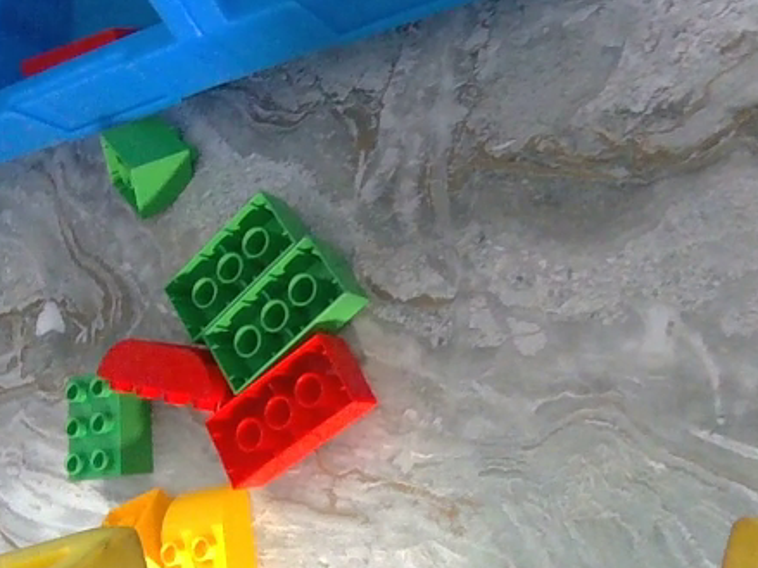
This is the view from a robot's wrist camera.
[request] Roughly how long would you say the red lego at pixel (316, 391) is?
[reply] It's 0.067 m long.
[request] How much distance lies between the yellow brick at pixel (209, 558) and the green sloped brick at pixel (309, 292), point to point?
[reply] About 0.111 m, straight-line.
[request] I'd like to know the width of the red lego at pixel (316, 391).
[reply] Looks like 0.035 m.
